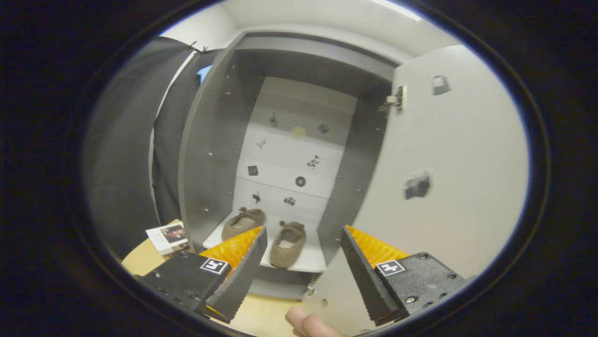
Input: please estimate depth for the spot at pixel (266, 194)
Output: I'd say 52.3cm.
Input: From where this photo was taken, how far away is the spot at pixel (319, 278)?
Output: Estimated at 34.4cm.
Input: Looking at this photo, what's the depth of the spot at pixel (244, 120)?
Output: Estimated at 42.9cm.
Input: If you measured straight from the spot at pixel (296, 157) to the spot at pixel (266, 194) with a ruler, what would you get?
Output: Somewhere around 17.9cm.
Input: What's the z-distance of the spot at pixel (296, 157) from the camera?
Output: It's 51.2cm away.
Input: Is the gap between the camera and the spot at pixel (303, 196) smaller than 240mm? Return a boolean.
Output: false
